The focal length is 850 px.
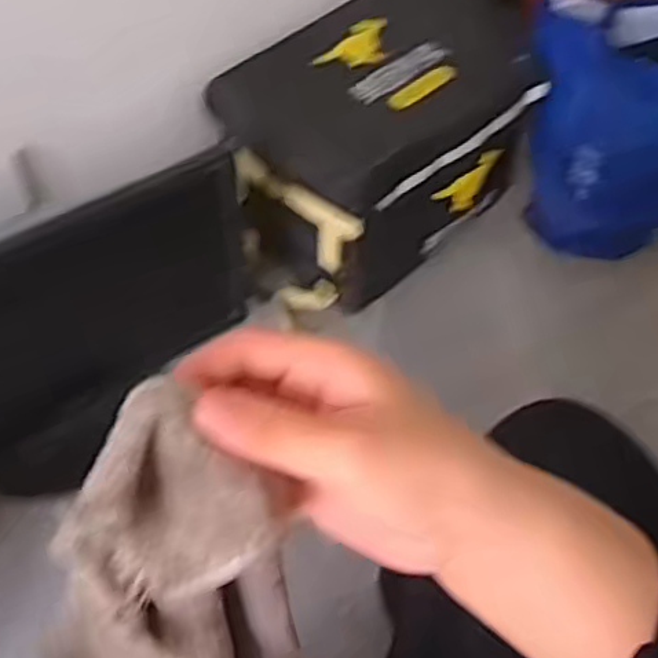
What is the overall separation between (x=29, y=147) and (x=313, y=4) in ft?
1.42

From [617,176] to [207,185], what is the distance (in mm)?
605

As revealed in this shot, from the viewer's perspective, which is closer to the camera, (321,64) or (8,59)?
(8,59)

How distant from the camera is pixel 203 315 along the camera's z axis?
102.1 cm

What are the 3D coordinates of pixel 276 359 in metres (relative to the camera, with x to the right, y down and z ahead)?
(-0.019, 0.011, 0.307)

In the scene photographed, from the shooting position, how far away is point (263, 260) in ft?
4.11

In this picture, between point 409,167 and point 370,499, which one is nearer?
point 370,499

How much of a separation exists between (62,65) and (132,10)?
0.351ft

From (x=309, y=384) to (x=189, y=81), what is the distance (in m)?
0.88

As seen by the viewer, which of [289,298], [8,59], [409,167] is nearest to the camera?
[8,59]

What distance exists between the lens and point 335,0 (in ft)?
3.88

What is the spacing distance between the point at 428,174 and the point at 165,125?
1.132 feet

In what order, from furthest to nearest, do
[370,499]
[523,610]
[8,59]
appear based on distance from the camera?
[8,59]
[523,610]
[370,499]

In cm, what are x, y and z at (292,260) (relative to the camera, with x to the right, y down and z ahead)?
(-5.3, -10.0, 125.9)

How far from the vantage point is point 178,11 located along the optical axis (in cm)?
105.9

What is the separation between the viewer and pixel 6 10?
36.90 inches

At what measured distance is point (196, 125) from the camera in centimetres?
111.9

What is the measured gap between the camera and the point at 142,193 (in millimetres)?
914

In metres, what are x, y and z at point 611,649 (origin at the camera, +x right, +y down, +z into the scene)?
(0.107, 0.121, 0.316)

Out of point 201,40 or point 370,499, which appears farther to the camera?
point 201,40

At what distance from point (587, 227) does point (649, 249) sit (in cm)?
9.6

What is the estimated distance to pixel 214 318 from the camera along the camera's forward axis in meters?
1.03

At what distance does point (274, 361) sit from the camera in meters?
0.31
